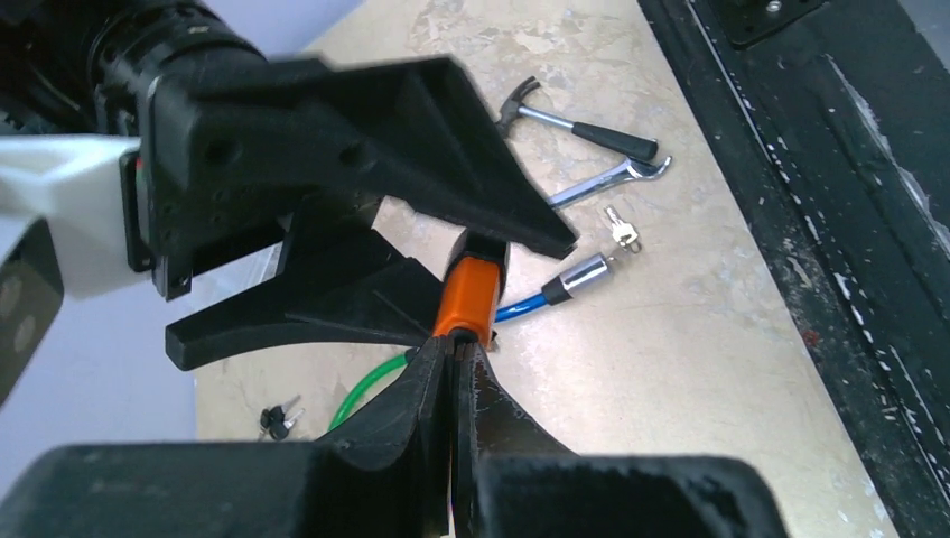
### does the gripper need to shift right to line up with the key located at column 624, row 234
yes

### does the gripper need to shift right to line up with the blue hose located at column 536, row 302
yes

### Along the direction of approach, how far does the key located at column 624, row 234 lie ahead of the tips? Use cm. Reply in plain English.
Counting only the direction the gripper points, the key located at column 624, row 234 is ahead of the jaw tips by 21.9cm.

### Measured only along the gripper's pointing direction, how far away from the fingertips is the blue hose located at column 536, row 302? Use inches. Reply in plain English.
The gripper's remaining advance to be level with the blue hose located at column 536, row 302 is 7.2in.

